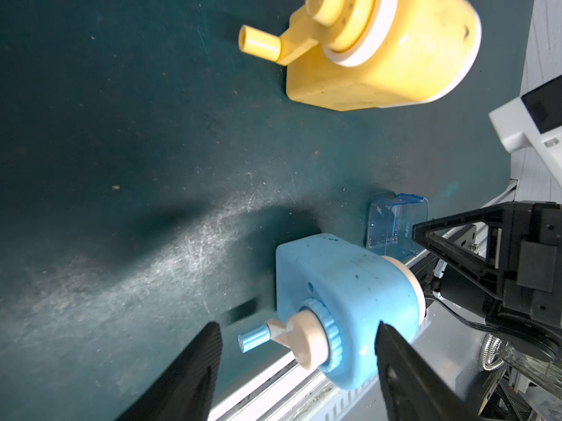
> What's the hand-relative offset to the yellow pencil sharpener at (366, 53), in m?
right 0.027 metres; up 0.096 metres; forward 0.048 metres
